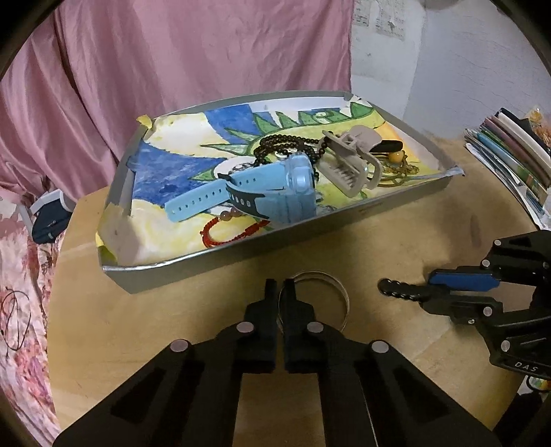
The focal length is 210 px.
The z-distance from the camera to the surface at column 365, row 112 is 0.281 m.
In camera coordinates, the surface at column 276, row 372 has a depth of 0.098 m.
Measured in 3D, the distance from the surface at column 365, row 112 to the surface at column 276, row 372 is 0.357 m.
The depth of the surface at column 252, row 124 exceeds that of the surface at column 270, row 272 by 0.126 m.
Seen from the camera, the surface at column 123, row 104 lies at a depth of 0.440 m.
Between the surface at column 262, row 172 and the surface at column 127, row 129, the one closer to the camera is the surface at column 262, row 172.
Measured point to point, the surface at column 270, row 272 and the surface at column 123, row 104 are 0.708 m apart.
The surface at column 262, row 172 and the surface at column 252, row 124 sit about 0.147 m from each other.
